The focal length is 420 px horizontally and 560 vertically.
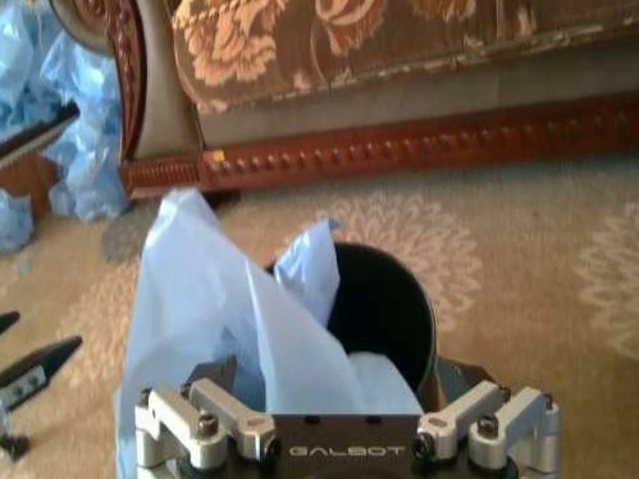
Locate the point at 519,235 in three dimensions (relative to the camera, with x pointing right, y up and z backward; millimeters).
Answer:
(395, 7, -830)

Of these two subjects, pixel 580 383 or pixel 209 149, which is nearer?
pixel 580 383

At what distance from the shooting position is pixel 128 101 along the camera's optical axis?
1003 mm

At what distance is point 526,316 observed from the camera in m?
0.693

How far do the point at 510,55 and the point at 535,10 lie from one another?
0.064 meters

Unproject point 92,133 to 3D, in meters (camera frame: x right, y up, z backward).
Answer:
(-0.686, 0.240, -1.235)

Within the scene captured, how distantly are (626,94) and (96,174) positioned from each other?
1302mm

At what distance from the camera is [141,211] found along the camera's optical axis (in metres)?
1.257

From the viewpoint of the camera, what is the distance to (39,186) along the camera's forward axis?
1.379 m

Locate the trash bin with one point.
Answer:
(382, 306)

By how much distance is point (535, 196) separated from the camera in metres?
0.894

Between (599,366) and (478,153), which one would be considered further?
(478,153)

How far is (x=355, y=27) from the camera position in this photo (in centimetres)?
74.3

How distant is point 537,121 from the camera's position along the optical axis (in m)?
0.816

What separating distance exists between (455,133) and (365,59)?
23.3 cm

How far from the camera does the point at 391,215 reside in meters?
0.961

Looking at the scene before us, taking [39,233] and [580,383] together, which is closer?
[580,383]

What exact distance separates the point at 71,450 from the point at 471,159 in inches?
33.94
